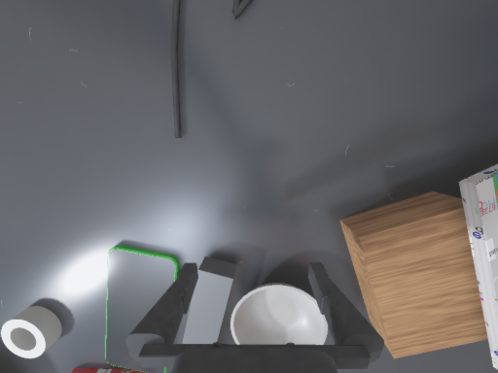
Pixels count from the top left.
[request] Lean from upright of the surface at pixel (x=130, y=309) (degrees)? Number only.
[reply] 90
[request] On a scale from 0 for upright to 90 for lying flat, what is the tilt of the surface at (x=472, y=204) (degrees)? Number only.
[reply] 15
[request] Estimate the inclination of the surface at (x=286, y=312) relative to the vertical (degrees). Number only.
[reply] 90
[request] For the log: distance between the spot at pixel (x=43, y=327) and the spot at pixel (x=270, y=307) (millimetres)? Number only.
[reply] 261
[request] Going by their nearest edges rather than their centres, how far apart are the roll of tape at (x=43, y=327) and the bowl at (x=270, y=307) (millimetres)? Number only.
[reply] 219
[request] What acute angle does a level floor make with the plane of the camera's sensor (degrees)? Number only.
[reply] 12
